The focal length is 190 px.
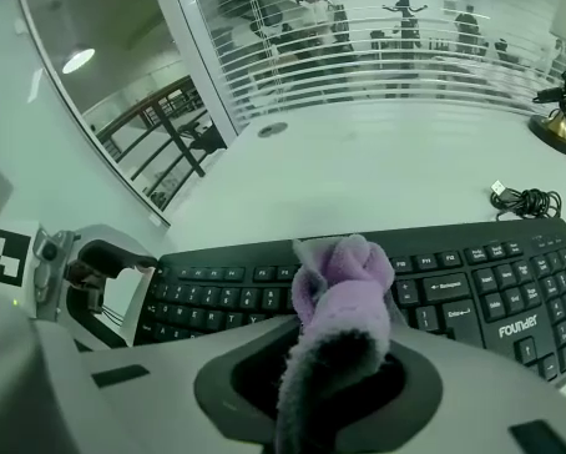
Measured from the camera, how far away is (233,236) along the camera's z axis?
224 mm

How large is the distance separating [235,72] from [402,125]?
0.423 metres

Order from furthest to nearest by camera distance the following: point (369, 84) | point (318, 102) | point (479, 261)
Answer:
point (318, 102) → point (369, 84) → point (479, 261)

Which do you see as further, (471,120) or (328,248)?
(471,120)

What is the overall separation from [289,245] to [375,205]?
0.338ft

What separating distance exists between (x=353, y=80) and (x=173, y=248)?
1.573 feet

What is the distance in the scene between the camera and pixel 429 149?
0.206 m

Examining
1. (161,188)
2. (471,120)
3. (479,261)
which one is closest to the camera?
(479,261)

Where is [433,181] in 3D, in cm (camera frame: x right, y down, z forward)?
(17.4, -5.4, 17.3)

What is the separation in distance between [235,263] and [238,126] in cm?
48.0

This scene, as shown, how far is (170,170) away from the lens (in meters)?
1.594

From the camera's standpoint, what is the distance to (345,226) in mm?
180

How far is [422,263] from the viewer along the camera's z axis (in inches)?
4.30

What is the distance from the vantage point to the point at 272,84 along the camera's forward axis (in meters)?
0.399

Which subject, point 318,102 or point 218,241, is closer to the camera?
point 218,241

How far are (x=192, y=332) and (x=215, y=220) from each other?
147mm

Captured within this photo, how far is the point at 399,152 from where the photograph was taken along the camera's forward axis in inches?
8.63

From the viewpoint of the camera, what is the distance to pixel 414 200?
0.552 ft

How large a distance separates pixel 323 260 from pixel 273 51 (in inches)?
18.90

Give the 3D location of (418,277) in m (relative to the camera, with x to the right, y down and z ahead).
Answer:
(0.092, 0.037, 0.107)

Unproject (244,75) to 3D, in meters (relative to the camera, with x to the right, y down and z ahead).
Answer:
(-0.111, -0.377, 0.401)

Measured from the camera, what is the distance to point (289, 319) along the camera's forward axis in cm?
9.8

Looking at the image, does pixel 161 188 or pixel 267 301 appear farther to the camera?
pixel 161 188
